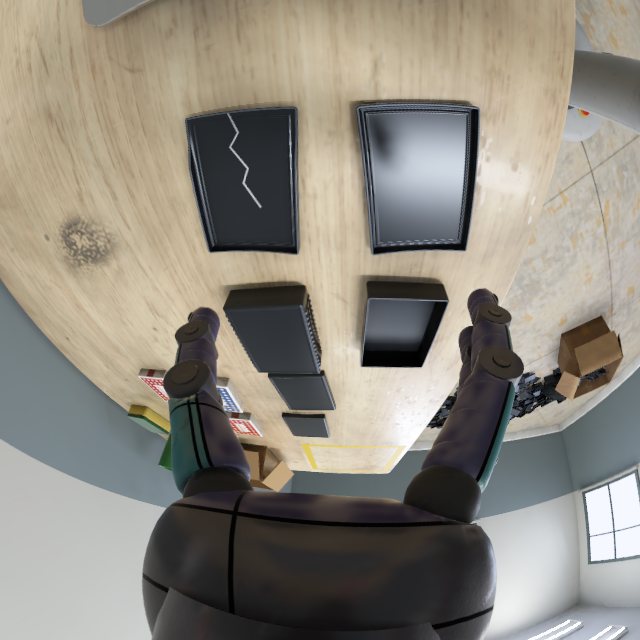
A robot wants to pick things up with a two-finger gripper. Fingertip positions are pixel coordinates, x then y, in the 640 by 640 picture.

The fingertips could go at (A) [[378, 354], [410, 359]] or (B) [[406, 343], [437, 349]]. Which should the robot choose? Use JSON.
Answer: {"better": "B", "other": "finger_hits_object"}

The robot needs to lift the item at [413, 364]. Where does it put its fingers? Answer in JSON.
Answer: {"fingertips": [[418, 324], [443, 325]]}

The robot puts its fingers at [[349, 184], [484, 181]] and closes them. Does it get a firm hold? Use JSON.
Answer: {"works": true}

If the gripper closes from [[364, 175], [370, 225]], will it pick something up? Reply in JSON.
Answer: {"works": false, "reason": "too_narrow"}

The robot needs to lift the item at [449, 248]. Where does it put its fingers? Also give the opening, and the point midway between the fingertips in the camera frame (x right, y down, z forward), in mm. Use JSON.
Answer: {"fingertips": [[347, 185], [486, 183]], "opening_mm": 90, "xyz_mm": [61, -84, 150]}

